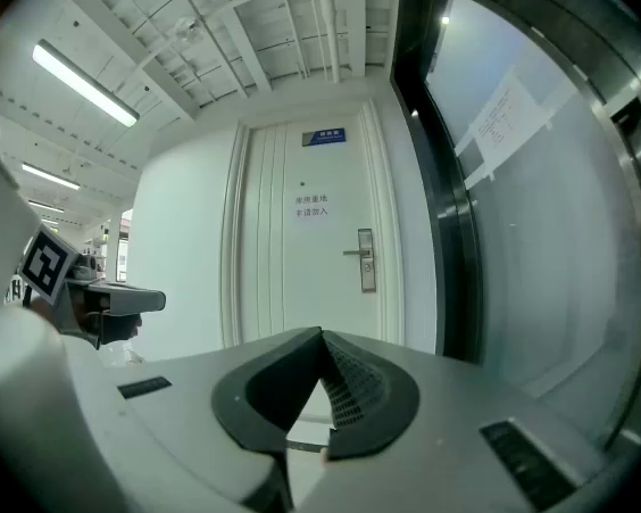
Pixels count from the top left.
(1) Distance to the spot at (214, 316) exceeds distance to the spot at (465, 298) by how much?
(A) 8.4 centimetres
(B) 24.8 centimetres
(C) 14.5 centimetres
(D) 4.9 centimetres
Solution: (B)
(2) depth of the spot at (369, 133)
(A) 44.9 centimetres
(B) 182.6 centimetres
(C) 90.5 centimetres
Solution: (C)
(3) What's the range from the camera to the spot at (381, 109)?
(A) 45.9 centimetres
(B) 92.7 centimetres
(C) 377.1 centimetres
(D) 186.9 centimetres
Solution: (B)
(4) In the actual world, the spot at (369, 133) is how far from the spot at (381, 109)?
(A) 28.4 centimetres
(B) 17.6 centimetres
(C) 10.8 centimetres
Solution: (A)
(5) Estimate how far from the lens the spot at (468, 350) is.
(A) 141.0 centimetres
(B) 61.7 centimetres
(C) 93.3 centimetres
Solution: (B)
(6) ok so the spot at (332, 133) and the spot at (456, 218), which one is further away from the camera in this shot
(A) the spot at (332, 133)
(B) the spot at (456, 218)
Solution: (A)
